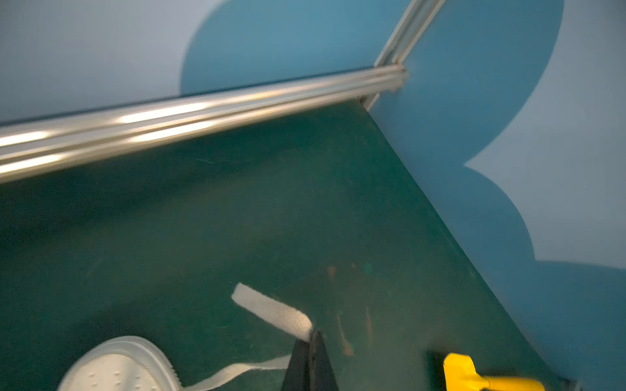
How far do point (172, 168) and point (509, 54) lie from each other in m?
0.544

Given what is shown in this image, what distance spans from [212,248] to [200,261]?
21 mm

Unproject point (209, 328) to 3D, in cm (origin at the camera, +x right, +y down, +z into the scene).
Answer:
(-12.3, 13.4, 26.8)

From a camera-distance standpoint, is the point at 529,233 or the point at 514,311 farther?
the point at 514,311

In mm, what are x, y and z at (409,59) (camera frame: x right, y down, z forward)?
(208, -295, 455)

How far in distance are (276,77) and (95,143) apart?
0.252 m

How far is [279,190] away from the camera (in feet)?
1.208

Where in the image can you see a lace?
(273, 310)

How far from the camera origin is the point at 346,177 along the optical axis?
0.428 metres

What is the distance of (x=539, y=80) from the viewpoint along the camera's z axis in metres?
0.331

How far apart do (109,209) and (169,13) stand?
0.223 meters

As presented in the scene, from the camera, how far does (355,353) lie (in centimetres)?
31.4

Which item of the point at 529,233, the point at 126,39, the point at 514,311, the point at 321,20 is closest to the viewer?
the point at 126,39

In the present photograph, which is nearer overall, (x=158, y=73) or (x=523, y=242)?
(x=158, y=73)

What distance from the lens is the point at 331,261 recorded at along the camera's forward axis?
353mm

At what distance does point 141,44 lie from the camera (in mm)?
222

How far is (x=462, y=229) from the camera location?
0.481 m

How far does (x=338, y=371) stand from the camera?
0.298 meters
